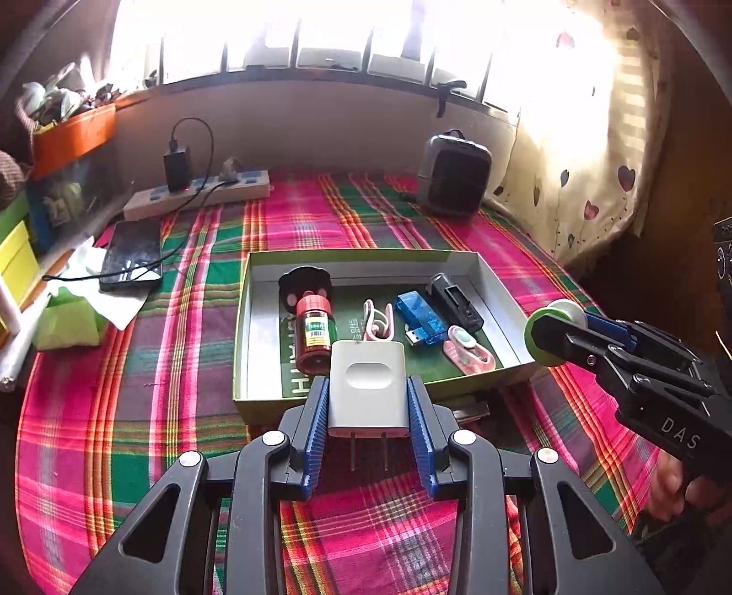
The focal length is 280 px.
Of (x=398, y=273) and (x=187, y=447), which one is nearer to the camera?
(x=187, y=447)

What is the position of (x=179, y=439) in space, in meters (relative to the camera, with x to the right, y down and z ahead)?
(-0.125, 0.086, 0.145)

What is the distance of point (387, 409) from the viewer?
0.10 metres

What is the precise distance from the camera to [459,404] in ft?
0.62

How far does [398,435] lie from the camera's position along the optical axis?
109mm

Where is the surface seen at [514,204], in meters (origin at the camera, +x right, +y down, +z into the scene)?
(0.378, -0.270, 0.608)

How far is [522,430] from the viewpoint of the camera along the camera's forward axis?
0.19 meters

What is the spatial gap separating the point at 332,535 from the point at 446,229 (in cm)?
40.2

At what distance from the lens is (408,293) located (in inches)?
10.03

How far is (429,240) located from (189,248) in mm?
314

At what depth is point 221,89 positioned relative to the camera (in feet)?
1.18

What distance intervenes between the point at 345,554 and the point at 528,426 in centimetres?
16.9

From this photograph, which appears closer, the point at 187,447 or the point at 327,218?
the point at 187,447

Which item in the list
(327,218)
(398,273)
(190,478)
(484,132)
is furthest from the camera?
(484,132)

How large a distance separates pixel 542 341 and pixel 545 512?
0.10m

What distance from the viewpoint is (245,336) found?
0.648 feet

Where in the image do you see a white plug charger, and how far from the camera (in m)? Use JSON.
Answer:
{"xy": [367, 386], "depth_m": 0.111}

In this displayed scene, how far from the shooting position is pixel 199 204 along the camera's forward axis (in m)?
0.36
